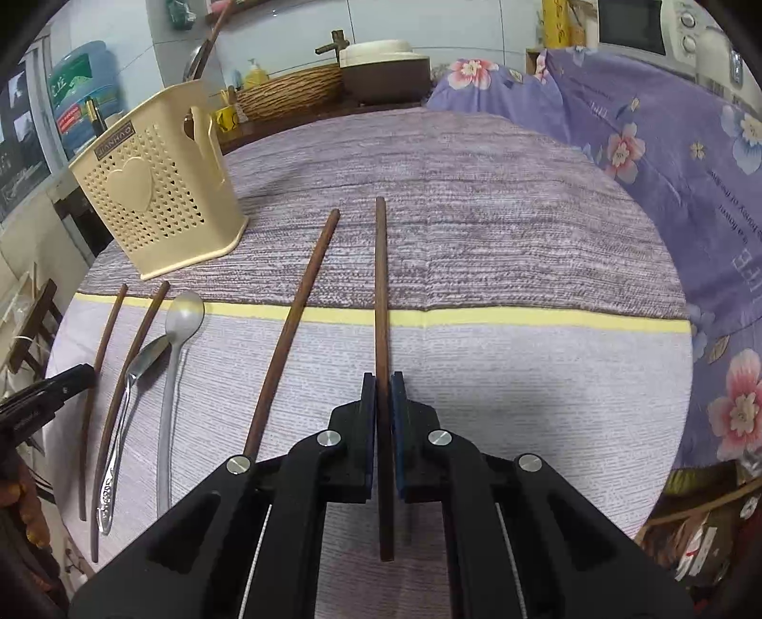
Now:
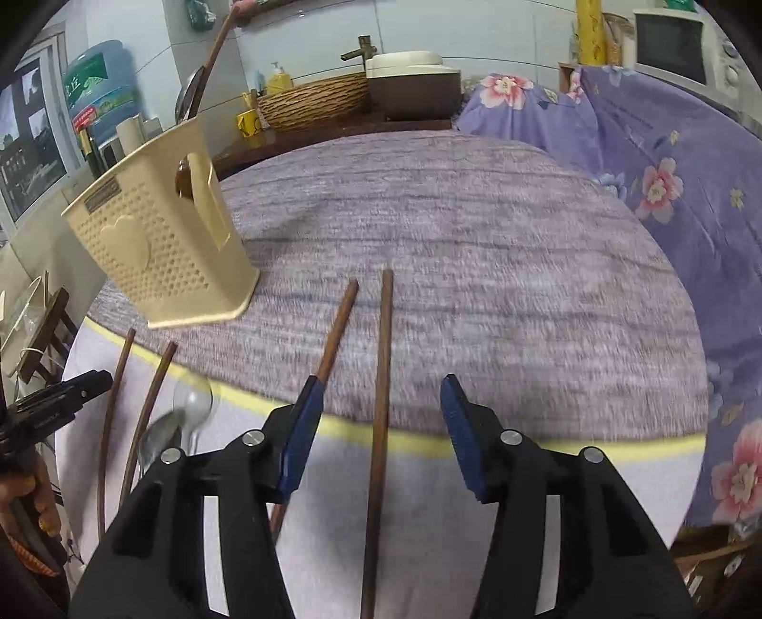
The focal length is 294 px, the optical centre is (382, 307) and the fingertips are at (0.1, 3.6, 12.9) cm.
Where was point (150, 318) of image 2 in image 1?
[143, 271]
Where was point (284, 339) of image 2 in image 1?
[273, 259]
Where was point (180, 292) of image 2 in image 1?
[176, 232]
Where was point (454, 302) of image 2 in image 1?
[426, 217]
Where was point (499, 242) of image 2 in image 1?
[464, 177]
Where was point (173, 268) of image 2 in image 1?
[172, 206]
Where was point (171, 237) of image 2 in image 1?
[175, 174]
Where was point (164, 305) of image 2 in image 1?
[158, 250]
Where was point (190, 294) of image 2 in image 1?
[186, 231]
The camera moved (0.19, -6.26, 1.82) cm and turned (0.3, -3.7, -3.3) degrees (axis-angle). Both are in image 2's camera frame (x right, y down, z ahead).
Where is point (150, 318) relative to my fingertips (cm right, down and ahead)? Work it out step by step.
Same point in image 1: (143, 271)
Lens distortion: too large to triangulate
Depth by eye ≈ 22.3 cm
Right of the camera ≈ -22.9 cm
Down from the camera ≈ 1.1 cm
From the fingertips = (right, down, depth) - fingertips = (-22.9, 1.1, 22.3) - (0.1, 3.6, 12.9) = (-23.0, -2.5, 9.4) cm
Between the fingers? no
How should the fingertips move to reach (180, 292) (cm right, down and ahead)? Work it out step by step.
Same point in image 1: (176, 232)
Lens distortion: too large to triangulate
Depth by eye ≈ 19.7 cm
Right of the camera ≈ -16.4 cm
Down from the camera ≈ -1.2 cm
From the fingertips = (right, down, depth) - fingertips = (-16.4, -1.2, 19.7) - (0.1, 3.6, 12.9) = (-16.5, -4.8, 6.8) cm
Between the fingers? no
